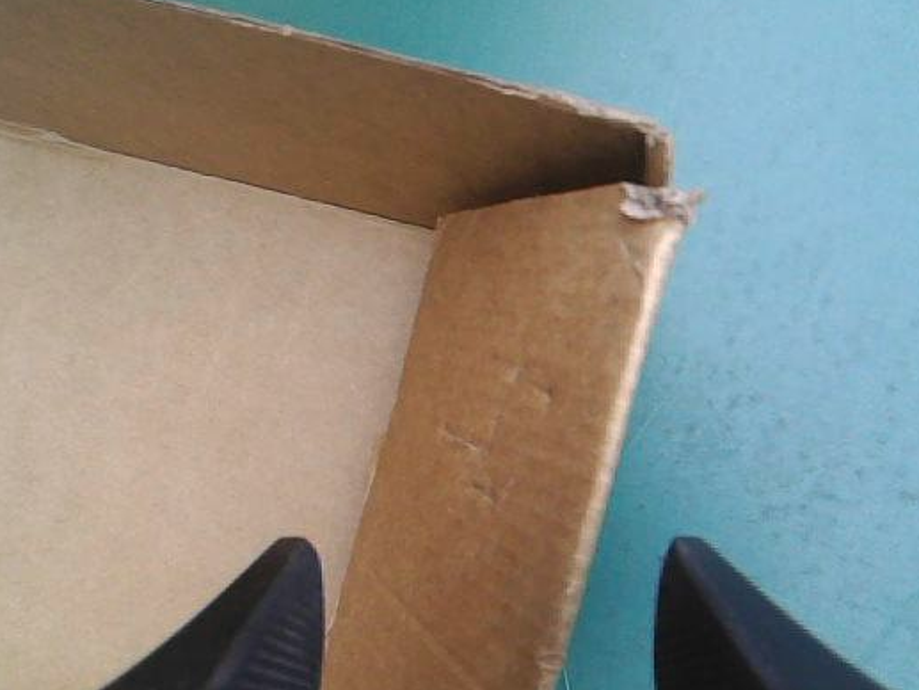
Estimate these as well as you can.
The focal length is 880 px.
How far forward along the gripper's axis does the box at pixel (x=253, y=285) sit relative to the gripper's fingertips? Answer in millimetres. 150mm
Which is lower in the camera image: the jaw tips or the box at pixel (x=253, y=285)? The jaw tips
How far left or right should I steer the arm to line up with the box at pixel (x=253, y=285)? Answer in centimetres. Left 6.8cm
